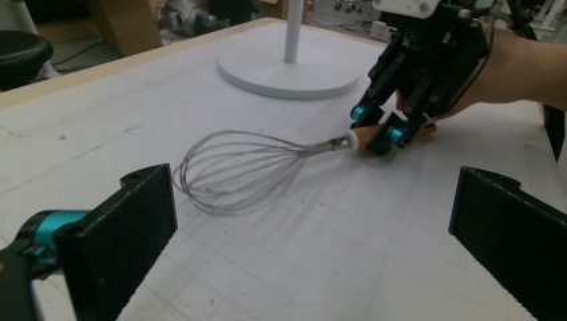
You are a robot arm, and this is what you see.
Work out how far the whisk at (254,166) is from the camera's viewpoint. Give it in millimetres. Approximately 256mm.
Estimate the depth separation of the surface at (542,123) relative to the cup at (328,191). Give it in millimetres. The camera can't see the cup from here.
